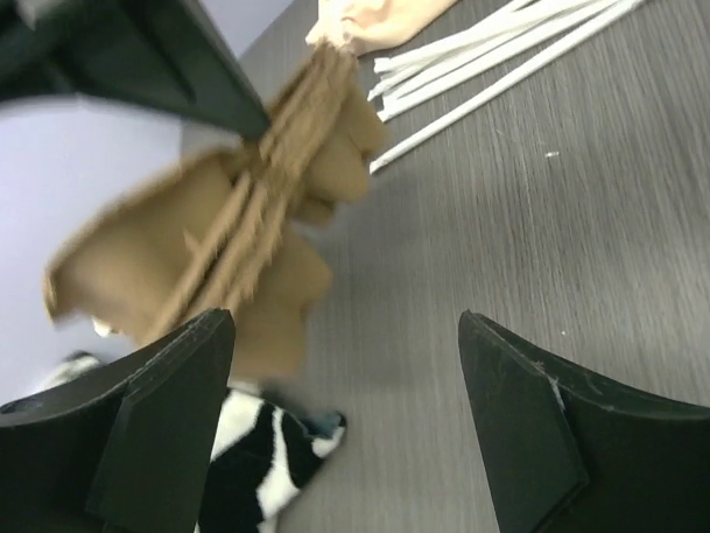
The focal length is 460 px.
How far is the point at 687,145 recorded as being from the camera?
23.0 cm

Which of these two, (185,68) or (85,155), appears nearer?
(185,68)

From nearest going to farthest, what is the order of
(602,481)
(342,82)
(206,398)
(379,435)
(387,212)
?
1. (602,481)
2. (206,398)
3. (342,82)
4. (379,435)
5. (387,212)

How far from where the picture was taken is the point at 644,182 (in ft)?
0.793

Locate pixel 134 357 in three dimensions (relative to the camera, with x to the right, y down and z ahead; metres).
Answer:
(-0.049, 0.020, 0.101)

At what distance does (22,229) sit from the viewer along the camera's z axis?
603 mm

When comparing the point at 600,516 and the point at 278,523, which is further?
the point at 278,523

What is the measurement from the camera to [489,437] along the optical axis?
0.119m

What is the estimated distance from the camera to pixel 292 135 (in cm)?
22.7

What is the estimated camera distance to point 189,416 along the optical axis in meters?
0.109

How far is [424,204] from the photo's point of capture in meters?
0.353

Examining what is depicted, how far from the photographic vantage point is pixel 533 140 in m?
0.295

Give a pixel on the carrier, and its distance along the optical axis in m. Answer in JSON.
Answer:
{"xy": [216, 240], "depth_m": 0.188}

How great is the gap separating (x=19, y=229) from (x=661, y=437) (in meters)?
0.732

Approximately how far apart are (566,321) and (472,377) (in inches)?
5.89

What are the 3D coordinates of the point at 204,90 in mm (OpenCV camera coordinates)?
(-68, -80, 207)

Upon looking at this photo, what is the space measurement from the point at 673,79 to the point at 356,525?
35.2 cm
